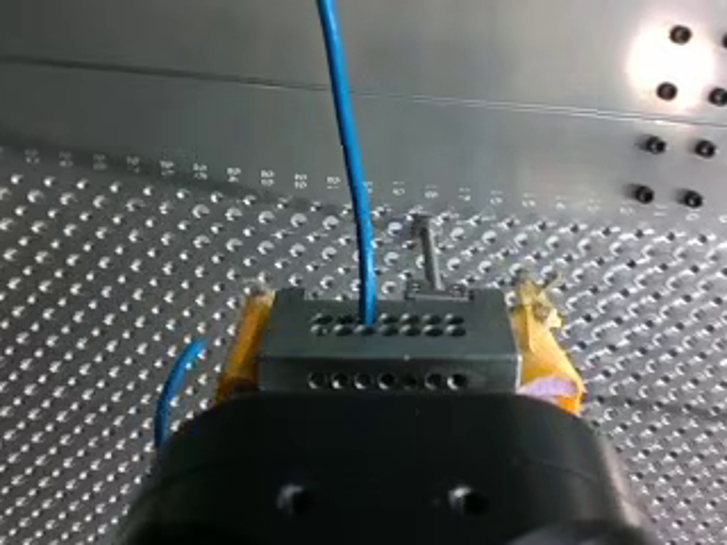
the perforated worktop at (53,298) depth from viewpoint	48.4 cm
depth to the spot at pixel (53,223)	46.3 cm
range to the spot at pixel (375,346)	10.8 cm
measured depth of the spot at pixel (137,269)	47.2 cm
the spot at pixel (669,459) z-depth	53.0 cm
